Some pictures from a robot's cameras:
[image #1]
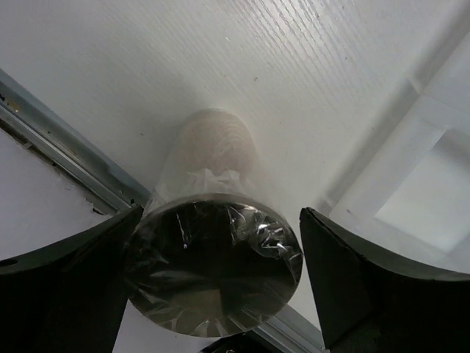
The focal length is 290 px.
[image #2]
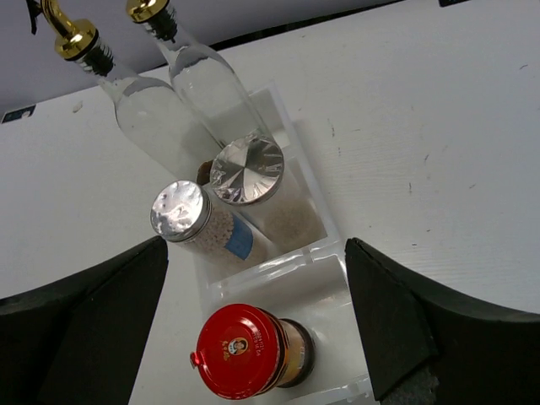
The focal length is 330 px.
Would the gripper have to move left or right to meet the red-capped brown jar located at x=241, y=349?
left
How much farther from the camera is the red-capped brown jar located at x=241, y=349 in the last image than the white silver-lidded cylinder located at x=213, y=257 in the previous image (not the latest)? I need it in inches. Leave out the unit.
5.4
